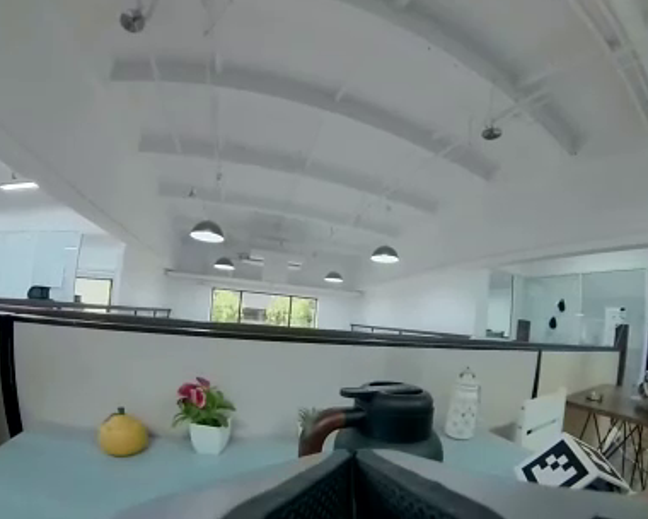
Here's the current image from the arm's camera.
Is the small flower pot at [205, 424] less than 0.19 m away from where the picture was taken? no
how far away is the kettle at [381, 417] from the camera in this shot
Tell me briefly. The kettle at [381, 417] sits about 0.23 m away.
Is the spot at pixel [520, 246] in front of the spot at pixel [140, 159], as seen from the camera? yes
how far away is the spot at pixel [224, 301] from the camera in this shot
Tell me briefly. It's roughly 5.79 m from the lens.
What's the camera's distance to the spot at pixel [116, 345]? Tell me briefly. Its depth is about 0.45 m.
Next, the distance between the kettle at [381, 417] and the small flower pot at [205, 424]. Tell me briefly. Around 0.38 m, point to point.
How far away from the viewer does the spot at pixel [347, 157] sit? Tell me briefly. 4.18 m.
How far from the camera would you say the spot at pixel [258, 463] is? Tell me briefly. That's 0.39 m.
